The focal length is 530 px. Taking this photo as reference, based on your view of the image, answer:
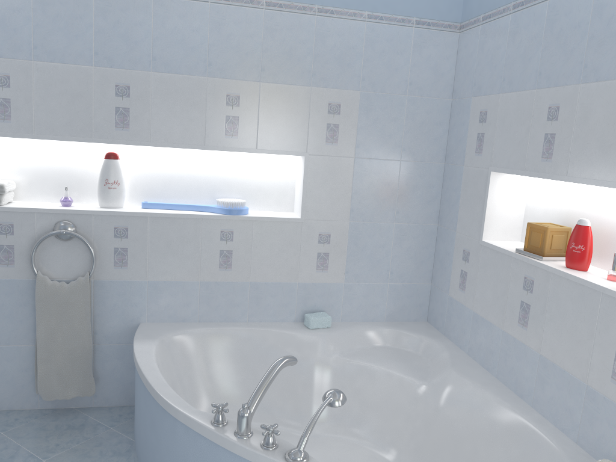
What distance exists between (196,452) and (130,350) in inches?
39.6

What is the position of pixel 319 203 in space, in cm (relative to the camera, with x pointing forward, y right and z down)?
(275, 6, -14)

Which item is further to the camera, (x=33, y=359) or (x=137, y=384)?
(x=33, y=359)

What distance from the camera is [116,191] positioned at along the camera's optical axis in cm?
262

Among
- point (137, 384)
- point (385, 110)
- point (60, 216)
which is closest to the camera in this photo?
point (137, 384)

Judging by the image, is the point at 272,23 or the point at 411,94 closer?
the point at 272,23

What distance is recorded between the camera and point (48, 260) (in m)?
2.53

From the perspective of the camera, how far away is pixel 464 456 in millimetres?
2139

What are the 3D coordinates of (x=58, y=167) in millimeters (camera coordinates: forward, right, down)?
(2643, -1235, -314)

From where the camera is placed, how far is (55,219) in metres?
2.50

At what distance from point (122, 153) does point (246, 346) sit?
116cm

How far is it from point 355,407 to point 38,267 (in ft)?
5.42

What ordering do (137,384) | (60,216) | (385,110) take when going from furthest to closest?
1. (385,110)
2. (60,216)
3. (137,384)

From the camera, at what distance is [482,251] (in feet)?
8.07

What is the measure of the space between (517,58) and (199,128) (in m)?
1.45

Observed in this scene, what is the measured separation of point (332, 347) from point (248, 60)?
57.7 inches

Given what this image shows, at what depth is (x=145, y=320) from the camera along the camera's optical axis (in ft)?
8.78

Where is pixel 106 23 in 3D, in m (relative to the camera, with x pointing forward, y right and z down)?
(2.40, -0.90, -0.93)

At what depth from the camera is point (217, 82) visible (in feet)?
8.33

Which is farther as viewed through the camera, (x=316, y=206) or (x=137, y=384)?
(x=316, y=206)

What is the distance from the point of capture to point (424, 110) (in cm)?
277

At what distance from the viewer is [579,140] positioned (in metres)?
1.86

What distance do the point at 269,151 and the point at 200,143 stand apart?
1.10ft
